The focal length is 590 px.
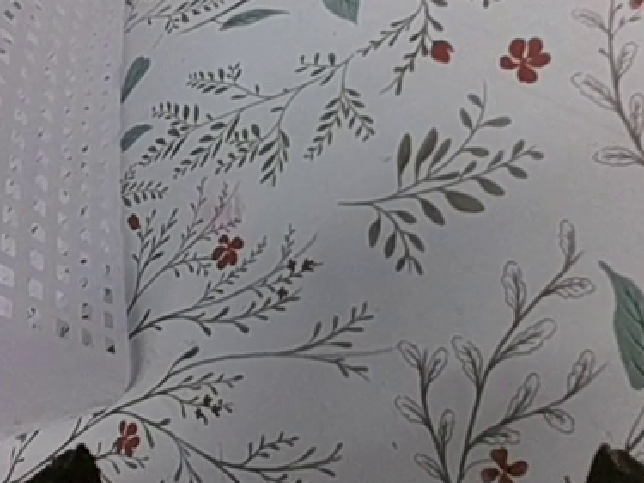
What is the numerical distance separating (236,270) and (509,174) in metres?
0.10

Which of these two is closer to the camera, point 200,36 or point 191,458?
point 191,458

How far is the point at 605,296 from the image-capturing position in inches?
5.62

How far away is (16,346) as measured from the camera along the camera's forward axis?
0.541ft

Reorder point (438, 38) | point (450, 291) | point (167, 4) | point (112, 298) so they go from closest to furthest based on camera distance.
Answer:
point (450, 291), point (438, 38), point (112, 298), point (167, 4)

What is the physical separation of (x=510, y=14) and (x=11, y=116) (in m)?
0.18

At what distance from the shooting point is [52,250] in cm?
19.4

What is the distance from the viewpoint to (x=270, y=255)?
0.684ft

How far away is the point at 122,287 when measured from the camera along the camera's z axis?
23.6 centimetres

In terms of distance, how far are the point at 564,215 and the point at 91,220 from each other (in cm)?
17.7

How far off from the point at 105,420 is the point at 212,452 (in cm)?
6.5

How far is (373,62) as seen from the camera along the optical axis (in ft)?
0.68

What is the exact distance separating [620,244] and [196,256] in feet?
0.51

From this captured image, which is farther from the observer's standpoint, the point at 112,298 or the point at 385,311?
the point at 112,298

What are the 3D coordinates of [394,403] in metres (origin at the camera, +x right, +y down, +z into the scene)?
(0.021, 0.048, 0.169)

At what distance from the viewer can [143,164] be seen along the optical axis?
266mm

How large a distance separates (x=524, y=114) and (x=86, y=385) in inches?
6.97

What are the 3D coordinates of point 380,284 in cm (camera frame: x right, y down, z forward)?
(1.8, 1.3, 18.2)

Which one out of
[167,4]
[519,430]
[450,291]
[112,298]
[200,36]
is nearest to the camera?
[519,430]

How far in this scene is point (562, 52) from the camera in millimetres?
166

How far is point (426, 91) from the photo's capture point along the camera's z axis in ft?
0.63

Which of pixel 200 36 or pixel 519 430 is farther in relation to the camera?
pixel 200 36

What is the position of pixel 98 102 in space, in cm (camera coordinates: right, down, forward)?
(-10.6, -6.4, 25.8)
